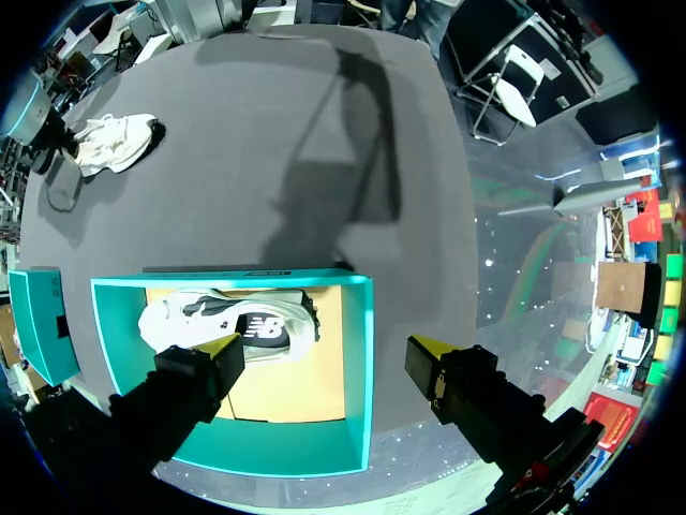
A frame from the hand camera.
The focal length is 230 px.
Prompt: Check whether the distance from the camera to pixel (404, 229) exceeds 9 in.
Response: Yes.

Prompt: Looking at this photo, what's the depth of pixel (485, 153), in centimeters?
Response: 128.7 cm or so.

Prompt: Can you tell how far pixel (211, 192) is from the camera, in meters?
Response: Close to 0.328 m.

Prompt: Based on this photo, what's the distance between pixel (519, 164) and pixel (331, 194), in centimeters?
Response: About 201.6 cm, straight-line.

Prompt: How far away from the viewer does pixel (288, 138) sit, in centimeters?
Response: About 34.7 cm.

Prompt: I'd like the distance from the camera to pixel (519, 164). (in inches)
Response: It's about 53.6 in away.

